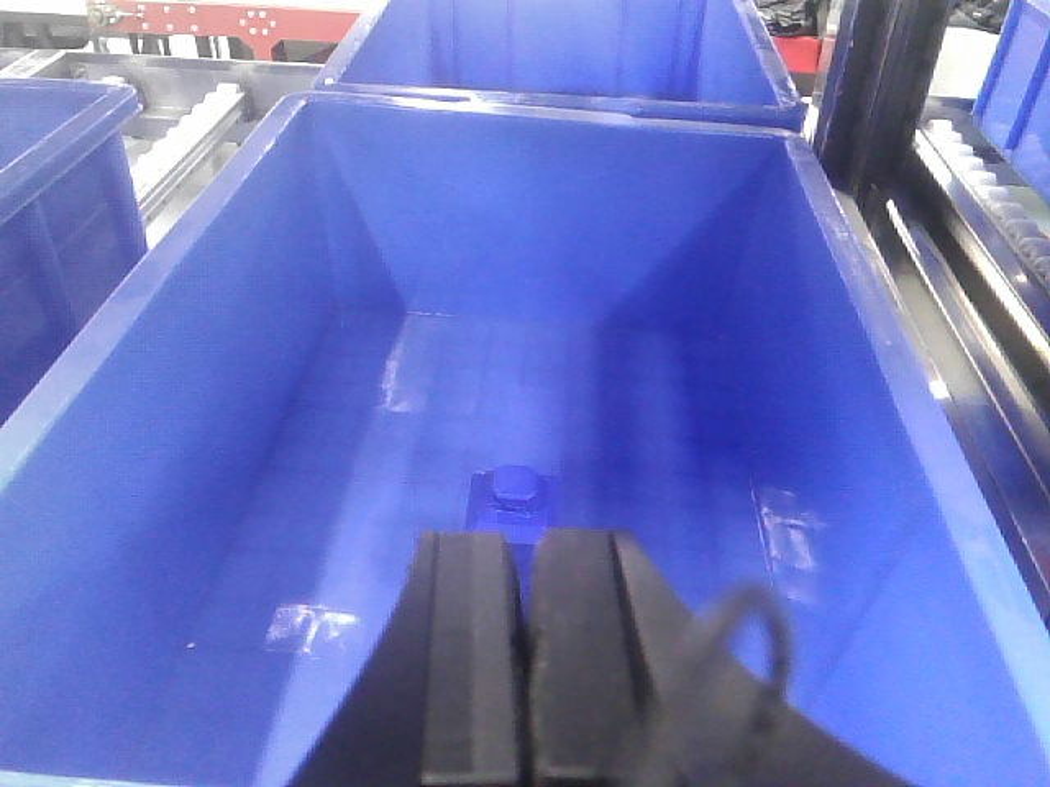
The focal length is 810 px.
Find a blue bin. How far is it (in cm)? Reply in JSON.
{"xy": [691, 58], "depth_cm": 94.5}
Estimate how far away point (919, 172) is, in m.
0.88
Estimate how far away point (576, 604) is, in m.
0.09
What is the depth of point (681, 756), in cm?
6.9
